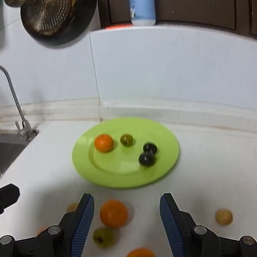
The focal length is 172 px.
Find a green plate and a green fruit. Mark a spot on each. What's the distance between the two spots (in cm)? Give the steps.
Green plate: pixel (166, 141), depth ≈ 35.4 cm
Green fruit: pixel (104, 236), depth ≈ 20.1 cm
Difference across the image ≈ 17.3 cm
Depth difference = 35.4 − 20.1 = 15.3 cm
Distance = √(difference across the image² + depth difference²) = √(17.3² + 15.3²) = 23.1 cm
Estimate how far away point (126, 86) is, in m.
0.411
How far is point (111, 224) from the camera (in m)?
0.216
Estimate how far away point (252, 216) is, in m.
0.212
